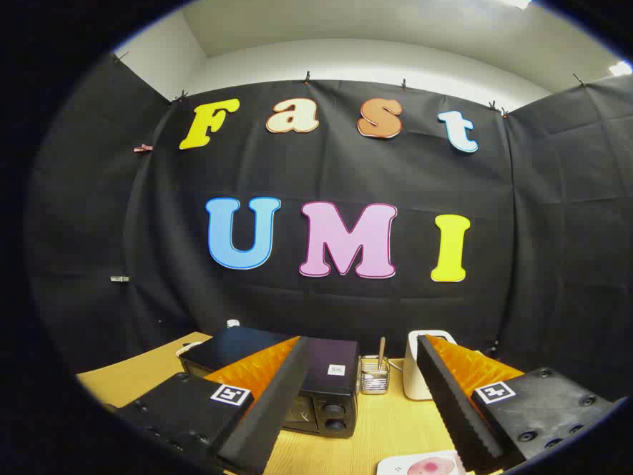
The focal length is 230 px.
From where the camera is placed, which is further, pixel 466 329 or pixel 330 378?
pixel 466 329

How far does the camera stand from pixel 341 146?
2.958 ft

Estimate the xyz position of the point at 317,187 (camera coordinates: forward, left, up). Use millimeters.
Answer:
(903, 0, 226)

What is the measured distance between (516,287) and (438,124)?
0.97 m

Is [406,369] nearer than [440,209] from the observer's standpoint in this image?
Yes

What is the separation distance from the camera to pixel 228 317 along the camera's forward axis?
0.89m

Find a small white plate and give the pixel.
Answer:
(396,471)

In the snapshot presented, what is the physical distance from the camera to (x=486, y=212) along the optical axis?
32.41 inches

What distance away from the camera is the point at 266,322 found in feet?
2.85

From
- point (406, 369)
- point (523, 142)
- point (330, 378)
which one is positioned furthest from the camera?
point (523, 142)

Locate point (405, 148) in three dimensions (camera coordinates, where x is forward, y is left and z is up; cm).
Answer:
(88.2, -36.0, 44.2)

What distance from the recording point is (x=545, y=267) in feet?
2.06

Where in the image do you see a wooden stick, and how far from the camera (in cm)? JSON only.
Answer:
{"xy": [382, 348], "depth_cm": 56.7}

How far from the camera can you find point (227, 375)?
3.47 inches

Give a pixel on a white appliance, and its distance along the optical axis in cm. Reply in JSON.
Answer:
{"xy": [415, 378], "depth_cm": 40.2}

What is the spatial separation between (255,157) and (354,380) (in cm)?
96.6

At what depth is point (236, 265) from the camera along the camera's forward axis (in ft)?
2.96

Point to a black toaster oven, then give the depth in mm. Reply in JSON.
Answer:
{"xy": [325, 381], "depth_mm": 312}

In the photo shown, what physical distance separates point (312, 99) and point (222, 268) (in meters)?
0.96

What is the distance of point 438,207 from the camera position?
848 millimetres

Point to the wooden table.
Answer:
[131,378]

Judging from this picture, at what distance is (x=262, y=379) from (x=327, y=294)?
2.588 feet
